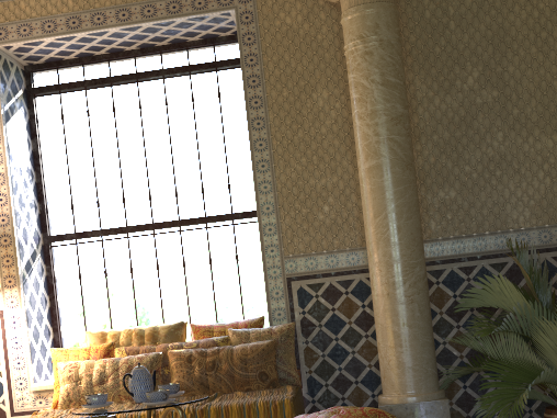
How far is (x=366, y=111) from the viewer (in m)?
9.94

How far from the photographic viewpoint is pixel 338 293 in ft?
35.0

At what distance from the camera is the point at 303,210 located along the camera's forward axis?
10.8 meters

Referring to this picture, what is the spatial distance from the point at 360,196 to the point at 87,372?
3.51 metres

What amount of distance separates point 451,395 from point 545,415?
150cm

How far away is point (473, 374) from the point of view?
10461mm

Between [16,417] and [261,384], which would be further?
[16,417]

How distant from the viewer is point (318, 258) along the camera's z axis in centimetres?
1074

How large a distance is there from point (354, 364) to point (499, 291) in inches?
77.9

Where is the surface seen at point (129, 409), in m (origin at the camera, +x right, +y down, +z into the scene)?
(-1.10, 1.49, 7.07)

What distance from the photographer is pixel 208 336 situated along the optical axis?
416 inches

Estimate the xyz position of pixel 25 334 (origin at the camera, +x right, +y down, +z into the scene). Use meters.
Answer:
(-2.90, 1.43, 10.97)

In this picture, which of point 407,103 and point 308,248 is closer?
point 407,103

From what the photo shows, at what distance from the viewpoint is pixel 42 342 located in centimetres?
1147

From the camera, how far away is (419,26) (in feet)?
35.7

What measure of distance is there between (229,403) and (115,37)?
184 inches

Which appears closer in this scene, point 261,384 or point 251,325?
point 261,384

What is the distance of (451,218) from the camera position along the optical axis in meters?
10.6

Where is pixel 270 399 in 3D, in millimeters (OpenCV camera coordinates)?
(-79, 1868, 9394)

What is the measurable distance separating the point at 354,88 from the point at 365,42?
0.46m

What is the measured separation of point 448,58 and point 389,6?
1.13 metres
